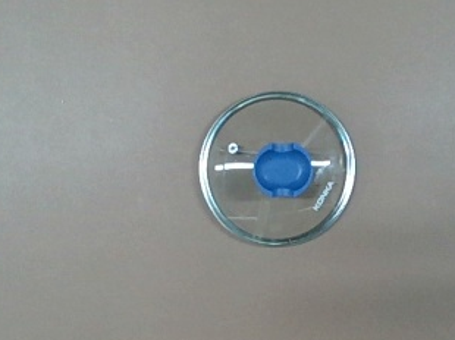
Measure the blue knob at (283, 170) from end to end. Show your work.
True size ~ 5.9 cm
Edge pixels: (254, 170), (311, 170)
Apparent size = 311 - 254 = 57 px
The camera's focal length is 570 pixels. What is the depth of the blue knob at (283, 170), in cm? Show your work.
Distance from the camera = focal length * true size / apparent size = 570 * 5.9 / 57 = 59.0 cm
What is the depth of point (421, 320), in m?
0.660
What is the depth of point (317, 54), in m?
0.633
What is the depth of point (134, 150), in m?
0.633
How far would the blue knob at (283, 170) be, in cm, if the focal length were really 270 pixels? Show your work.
Distance from the camera = focal length * true size / apparent size = 270 * 5.9 / 57 = 27.9 cm
